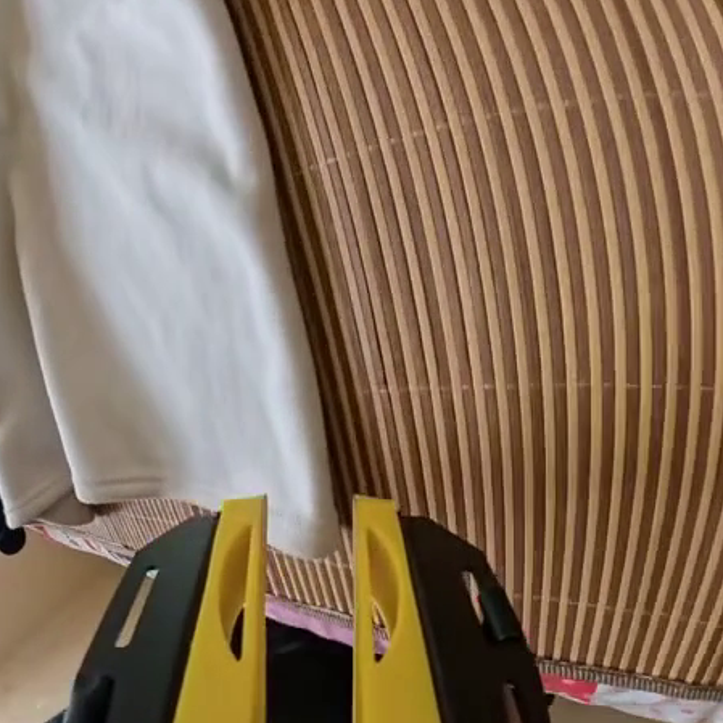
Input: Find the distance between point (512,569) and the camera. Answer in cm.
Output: 19.8 cm
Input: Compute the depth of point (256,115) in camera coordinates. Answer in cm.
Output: 18.0 cm
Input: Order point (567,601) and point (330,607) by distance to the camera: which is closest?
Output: point (567,601)
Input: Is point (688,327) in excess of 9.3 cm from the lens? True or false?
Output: true
